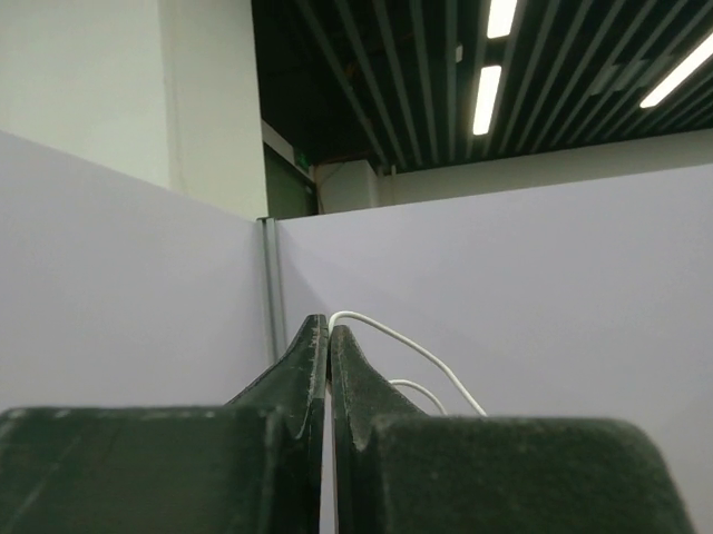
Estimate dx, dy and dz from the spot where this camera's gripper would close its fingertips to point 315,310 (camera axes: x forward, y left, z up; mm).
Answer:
(700, 65, -58)

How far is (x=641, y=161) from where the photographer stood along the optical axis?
3873 mm

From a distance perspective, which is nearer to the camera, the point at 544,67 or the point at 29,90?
the point at 29,90

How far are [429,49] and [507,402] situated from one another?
2.323 metres

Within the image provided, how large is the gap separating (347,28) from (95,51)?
1.632 m

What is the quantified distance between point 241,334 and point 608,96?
323.4cm

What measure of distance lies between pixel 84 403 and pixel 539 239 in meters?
0.676

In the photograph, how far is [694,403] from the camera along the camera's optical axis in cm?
72.8

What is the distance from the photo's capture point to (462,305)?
804 millimetres

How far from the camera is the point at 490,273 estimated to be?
0.799 metres

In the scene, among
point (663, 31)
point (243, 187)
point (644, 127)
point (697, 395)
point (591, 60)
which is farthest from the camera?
point (644, 127)

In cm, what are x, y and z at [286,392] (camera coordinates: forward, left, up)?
(8.7, 1.3, -2.3)

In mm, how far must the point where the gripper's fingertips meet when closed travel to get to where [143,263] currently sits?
438

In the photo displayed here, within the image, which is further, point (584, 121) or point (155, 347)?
point (584, 121)

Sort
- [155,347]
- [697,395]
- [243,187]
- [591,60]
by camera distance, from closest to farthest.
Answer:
[155,347], [697,395], [243,187], [591,60]

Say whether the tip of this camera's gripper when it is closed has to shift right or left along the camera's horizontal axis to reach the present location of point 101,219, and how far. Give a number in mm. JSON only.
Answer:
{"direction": "left", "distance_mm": 246}

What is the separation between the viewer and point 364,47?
2.631 m

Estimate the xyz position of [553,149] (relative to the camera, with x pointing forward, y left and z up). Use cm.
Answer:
(393.8, -157.3, 94.3)

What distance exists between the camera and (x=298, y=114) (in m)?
3.464

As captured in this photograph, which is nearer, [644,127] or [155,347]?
[155,347]

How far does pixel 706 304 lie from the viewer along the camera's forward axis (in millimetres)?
736

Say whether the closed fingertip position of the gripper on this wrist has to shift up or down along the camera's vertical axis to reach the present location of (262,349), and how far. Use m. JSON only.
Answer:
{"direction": "down", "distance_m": 0.119}

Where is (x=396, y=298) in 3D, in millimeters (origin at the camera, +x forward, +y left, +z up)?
(825, -66, -54)

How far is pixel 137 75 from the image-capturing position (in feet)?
3.385

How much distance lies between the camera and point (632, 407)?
2.440 ft

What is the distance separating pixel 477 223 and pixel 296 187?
3.131m

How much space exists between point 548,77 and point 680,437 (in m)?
2.697
